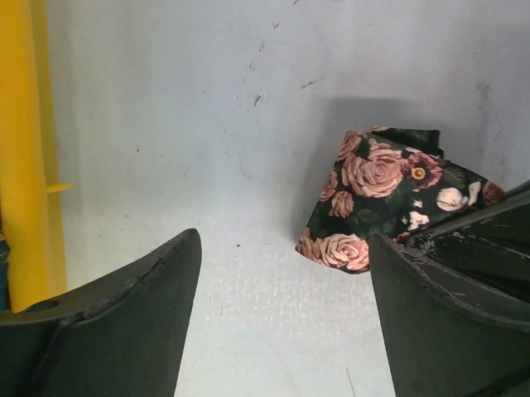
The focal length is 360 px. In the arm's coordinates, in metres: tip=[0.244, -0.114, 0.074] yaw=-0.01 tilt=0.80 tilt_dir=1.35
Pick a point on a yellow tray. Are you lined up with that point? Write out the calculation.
Yellow tray: at (15, 41)
Where the gripper would land if it went straight down: (258, 217)
Offset right in the image ≈ -0.095 m
Offset up in the image ≈ 0.076 m
Image right, in the arm's axes = (cos(yaw), sin(yaw)) = (cos(-0.01), sin(-0.01)) = (1.000, -0.010)
Image up, in the arm's axes = (-sin(yaw), cos(yaw)) = (0.010, 1.000)
Move = offset right * image right + offset up * image up = -0.095 * (1.000, -0.010) + 0.076 * (0.010, 1.000) = (-0.094, 0.077) m
Target = tip + move = (0.244, -0.114) + (-0.094, 0.077) = (0.150, -0.037) m
Length of the move = sqrt((-0.094)^2 + 0.077^2) = 0.122 m
Lined up (within 0.02 m)? 0.122 >= 0.02, so no
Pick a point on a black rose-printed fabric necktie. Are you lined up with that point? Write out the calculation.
Black rose-printed fabric necktie: at (397, 189)
Where the gripper would land if it went straight down: (258, 217)
Offset right in the image ≈ 0.065 m
Offset up in the image ≈ 0.019 m
Image right, in the arm's axes = (cos(yaw), sin(yaw)) = (cos(-0.01), sin(-0.01)) = (1.000, -0.010)
Image up, in the arm's axes = (-sin(yaw), cos(yaw)) = (0.010, 1.000)
Move = offset right * image right + offset up * image up = 0.065 * (1.000, -0.010) + 0.019 * (0.010, 1.000) = (0.065, 0.018) m
Target = tip + move = (0.244, -0.114) + (0.065, 0.018) = (0.309, -0.096) m
Length of the move = sqrt(0.065^2 + 0.018^2) = 0.067 m
Lined up (within 0.02 m)? 0.067 >= 0.02, so no
